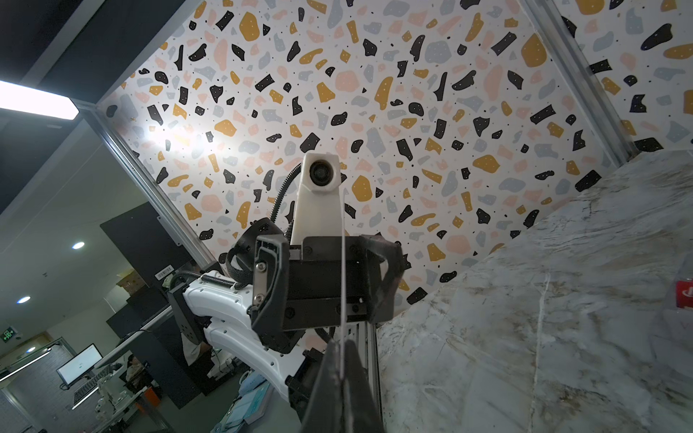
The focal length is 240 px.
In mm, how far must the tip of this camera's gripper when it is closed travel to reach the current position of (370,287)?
98

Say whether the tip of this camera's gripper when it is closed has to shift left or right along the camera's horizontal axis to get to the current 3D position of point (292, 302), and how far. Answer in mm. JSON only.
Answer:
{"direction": "left", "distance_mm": 36}

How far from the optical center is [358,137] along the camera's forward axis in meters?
0.649

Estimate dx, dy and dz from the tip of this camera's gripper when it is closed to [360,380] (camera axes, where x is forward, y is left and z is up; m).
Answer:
(-0.023, -0.006, 0.005)

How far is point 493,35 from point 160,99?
2.877 ft

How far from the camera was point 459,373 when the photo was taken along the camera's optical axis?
384 millimetres

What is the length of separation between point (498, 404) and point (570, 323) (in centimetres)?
14.6

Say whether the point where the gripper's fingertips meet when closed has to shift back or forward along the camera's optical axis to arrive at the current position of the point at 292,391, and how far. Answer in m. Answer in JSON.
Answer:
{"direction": "forward", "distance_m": 0.266}

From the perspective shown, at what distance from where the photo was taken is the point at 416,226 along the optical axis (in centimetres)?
66.4

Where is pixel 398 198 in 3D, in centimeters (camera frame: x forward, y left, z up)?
(66.0, -15.4, 3.8)

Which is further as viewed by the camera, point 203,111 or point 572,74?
point 203,111

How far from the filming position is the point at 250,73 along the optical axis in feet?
2.149

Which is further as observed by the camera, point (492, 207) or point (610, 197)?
point (492, 207)

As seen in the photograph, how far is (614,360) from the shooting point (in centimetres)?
27.4

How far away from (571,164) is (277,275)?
765 millimetres

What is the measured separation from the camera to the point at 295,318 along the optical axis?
18.2 cm

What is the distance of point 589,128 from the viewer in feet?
1.883

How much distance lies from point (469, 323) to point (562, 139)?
483 mm

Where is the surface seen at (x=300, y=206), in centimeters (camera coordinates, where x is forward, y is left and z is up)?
(21.5, 3.6, 0.6)

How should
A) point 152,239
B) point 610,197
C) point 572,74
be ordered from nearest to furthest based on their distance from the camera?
point 610,197 → point 572,74 → point 152,239

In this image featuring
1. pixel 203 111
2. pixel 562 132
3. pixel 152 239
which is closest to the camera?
pixel 562 132

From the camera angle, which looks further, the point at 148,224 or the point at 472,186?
the point at 148,224

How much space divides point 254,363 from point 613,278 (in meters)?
0.554

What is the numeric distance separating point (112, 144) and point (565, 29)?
114.9cm

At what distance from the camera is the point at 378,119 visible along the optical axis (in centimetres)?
63.5

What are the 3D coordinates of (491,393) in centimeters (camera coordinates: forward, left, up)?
(33.0, -20.3, -22.9)

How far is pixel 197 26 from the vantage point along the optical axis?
2.150 feet
